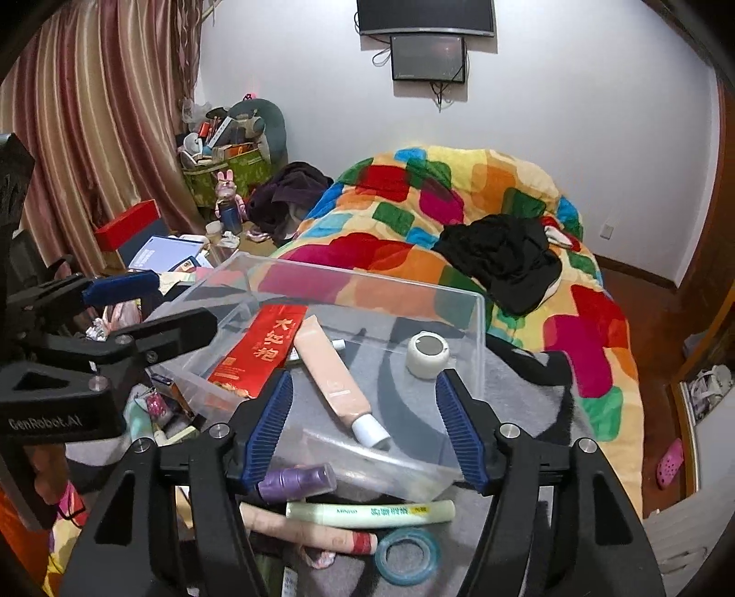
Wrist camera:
[request] How far does the spot at [294, 188] lie from the point of view of this shot?
[reply] 93.1 cm
[request] Is the spot at [319, 529] farther from the camera than the spot at [454, 139], or is it the other way around?
[reply] The spot at [454, 139]
[request] what is distance of the spot at [403, 298] to the camera
[reply] 25.9 cm
[request] What's the z-distance of the spot at [489, 313] from the camera?
[reply] 49.4 cm
[request] Distance from the spot at [319, 529] to the spot at [454, 139]?
[reply] 173.5 cm
[request] Looking at this photo, would you say the spot at [149, 138] is nearer to the camera than the spot at [244, 355]?
[reply] No
[request] How much is the distance from the spot at [149, 138] to the spot at [294, 188]?
[reply] 128.0 cm
[request] Roughly how far is the spot at [403, 298] from the spot at [489, 313] in the actual scene?
[reply] 31.1 cm
